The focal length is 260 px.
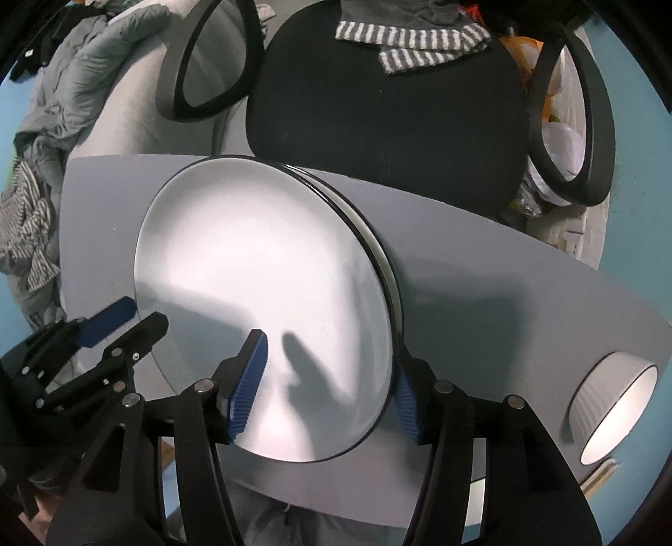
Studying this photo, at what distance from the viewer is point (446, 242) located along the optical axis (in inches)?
5.55

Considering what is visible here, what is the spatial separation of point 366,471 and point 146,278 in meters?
0.255

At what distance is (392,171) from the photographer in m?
0.348

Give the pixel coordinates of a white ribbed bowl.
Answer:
(613, 407)

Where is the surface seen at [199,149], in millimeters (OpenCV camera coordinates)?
(-442, -431, 750)

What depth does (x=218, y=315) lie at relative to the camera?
0.156 metres

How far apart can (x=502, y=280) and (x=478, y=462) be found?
7.41 inches

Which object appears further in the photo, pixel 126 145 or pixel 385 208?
pixel 126 145

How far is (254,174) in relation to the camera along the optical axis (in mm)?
109

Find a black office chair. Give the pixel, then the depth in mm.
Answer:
[378,125], 332 mm

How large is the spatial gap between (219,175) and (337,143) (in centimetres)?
28.8

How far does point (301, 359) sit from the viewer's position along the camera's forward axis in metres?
0.146

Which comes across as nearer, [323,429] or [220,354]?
[323,429]

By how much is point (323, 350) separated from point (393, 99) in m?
0.364

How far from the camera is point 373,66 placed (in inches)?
11.94

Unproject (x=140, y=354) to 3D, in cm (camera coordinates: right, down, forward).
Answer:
(-10.7, 4.7, 11.6)

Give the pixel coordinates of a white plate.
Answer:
[261,251]

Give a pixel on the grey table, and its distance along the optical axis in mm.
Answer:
(504, 273), 136 mm

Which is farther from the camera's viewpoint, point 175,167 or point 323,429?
point 175,167

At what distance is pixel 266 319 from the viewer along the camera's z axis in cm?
15.0

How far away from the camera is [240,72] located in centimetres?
70.9
